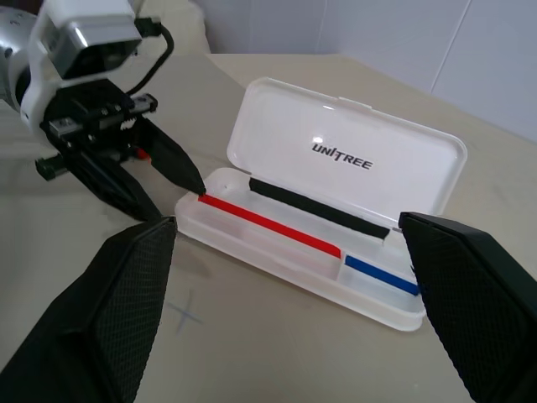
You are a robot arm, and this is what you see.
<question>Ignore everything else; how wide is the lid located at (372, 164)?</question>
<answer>9.5 centimeters</answer>
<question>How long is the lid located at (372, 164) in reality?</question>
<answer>20.5 centimeters</answer>
